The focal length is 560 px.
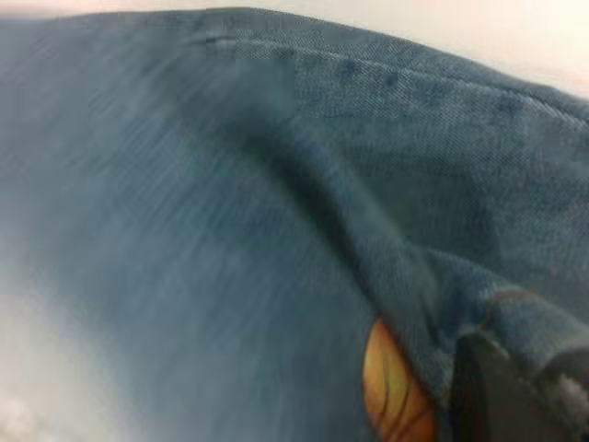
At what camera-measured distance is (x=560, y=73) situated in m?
0.22

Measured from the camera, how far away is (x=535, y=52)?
22.4 centimetres

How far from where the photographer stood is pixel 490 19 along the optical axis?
0.769ft

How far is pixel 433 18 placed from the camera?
0.25m

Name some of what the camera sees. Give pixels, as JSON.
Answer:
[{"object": "leg", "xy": [276, 230]}]

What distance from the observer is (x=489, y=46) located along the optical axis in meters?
0.23

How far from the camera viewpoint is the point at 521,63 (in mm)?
226
